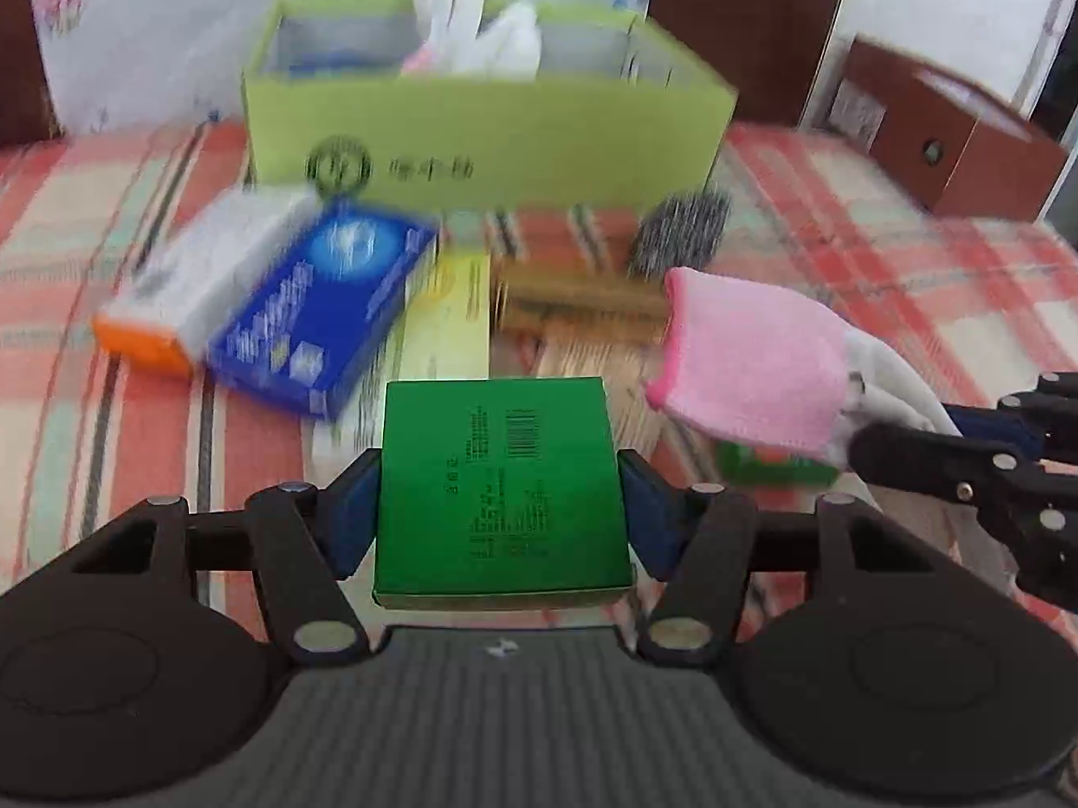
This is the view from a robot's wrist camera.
If this photo were flipped top-to-bottom, on which side would the blue box seen at (x=324, y=310) appear, right or left?
left
Where would you grab the blue box seen at (x=324, y=310), its right or left side, to pull it out toward the nearest side edge of the image?
left
